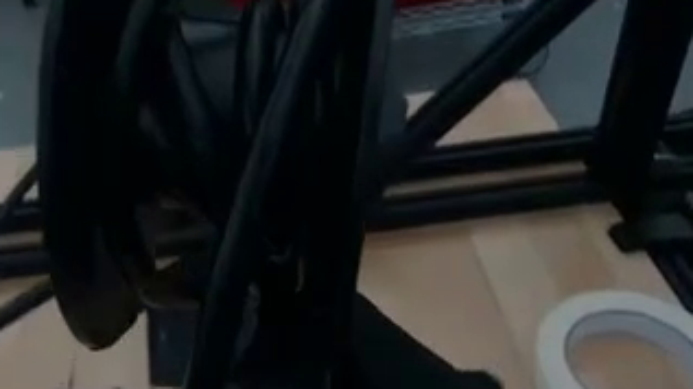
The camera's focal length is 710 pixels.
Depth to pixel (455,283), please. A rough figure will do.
52 centimeters
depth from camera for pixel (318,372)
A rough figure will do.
8 centimeters
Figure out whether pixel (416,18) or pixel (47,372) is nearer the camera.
pixel (47,372)
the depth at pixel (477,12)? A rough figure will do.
185 centimeters
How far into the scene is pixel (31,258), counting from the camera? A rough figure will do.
53 centimeters
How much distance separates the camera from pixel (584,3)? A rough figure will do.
46 centimeters
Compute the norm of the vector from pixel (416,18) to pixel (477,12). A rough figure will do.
16 centimeters
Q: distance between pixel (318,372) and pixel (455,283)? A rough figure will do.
45 centimeters
